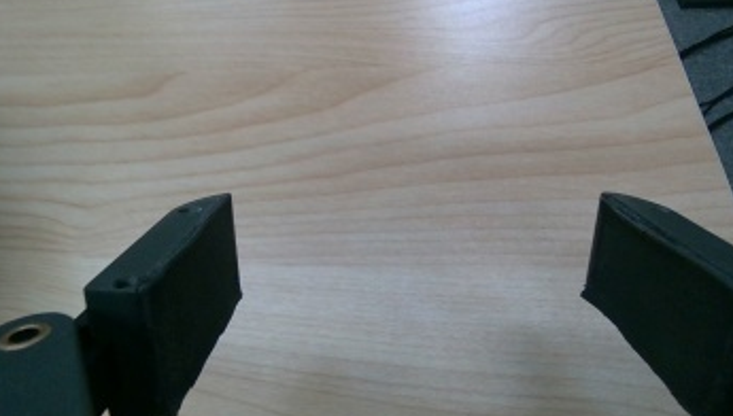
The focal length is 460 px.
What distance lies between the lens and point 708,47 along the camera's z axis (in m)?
1.154

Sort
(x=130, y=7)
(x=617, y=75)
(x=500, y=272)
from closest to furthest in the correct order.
1. (x=500, y=272)
2. (x=617, y=75)
3. (x=130, y=7)

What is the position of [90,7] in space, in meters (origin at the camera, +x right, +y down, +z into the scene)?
(-0.139, -0.101, 0.230)

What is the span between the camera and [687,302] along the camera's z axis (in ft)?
0.224

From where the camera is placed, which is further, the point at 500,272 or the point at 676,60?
the point at 676,60

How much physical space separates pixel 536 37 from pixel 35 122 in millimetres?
209

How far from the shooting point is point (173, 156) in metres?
0.173

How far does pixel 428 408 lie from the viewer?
12.0cm

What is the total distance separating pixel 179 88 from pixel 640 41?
0.186 m

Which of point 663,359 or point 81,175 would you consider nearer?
point 663,359

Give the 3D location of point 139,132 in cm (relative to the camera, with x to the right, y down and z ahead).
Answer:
(-8.9, -3.0, 18.1)

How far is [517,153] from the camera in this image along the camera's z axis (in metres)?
0.155

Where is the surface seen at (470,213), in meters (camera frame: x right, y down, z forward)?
(0.033, 0.002, 0.146)

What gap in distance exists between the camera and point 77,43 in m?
0.215

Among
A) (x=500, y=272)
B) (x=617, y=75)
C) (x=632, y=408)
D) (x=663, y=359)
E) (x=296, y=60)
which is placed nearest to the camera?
(x=663, y=359)

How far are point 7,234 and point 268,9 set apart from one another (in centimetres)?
13.8

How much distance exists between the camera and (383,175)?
0.157 m

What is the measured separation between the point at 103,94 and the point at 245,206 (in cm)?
9.3

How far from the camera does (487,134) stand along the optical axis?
161mm

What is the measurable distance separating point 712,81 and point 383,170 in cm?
129.8

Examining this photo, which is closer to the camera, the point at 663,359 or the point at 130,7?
the point at 663,359

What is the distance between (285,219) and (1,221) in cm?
10.5

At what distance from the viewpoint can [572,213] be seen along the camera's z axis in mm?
142
